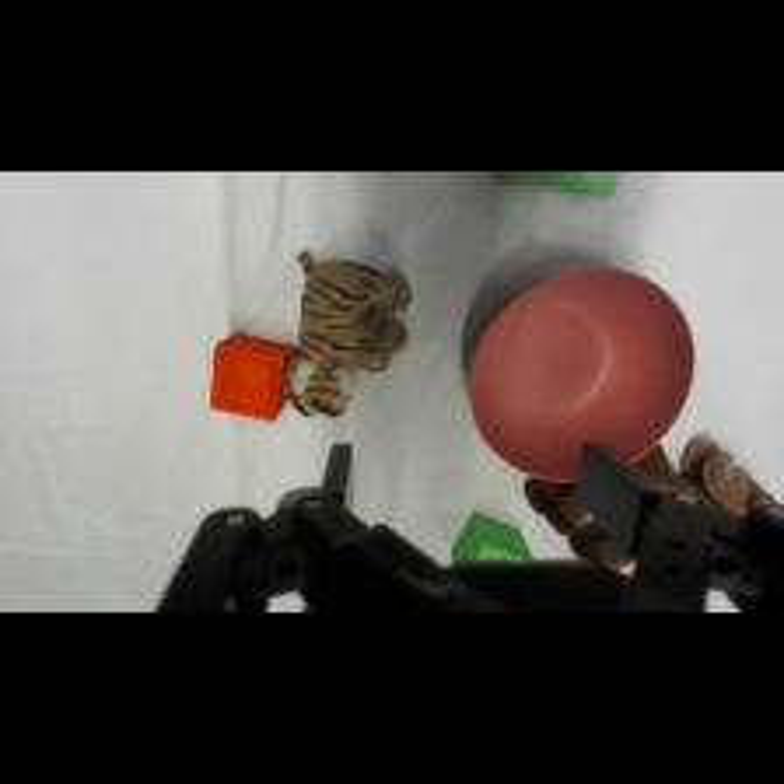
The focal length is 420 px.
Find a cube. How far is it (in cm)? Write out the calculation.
Location: (250, 376)
Endpoints: (215, 369), (281, 382)
Size in the image = √((281 - 215)² + (382 - 369)²) = 67 px
Physical size ≈ 5.4 cm
Distance from the camera = focal length · physical size / size in the image = 420 · 5.4 / 67 = 33.9 cm
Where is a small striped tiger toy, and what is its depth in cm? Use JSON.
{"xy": [348, 323], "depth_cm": 32.8}
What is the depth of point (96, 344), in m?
0.39
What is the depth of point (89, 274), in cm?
37.1
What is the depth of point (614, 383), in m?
0.39
